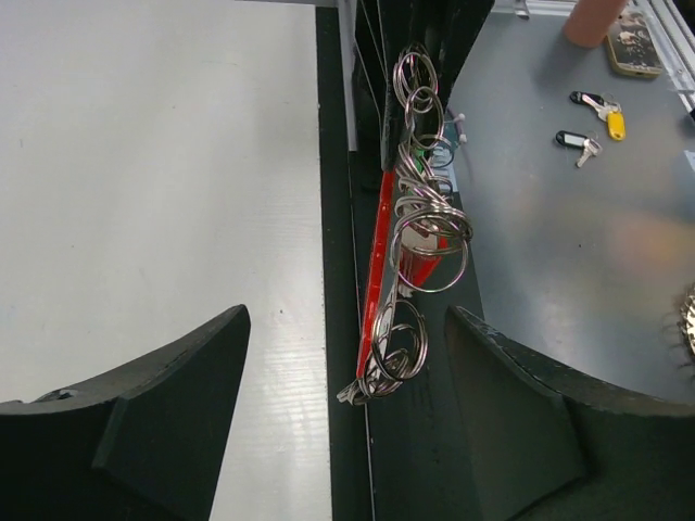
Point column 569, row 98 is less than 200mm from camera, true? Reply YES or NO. NO
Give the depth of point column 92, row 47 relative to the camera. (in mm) 559mm
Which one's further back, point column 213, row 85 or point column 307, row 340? Point column 213, row 85
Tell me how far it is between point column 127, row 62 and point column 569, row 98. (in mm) 609mm
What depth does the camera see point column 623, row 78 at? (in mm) 636mm
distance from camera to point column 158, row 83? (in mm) 542mm
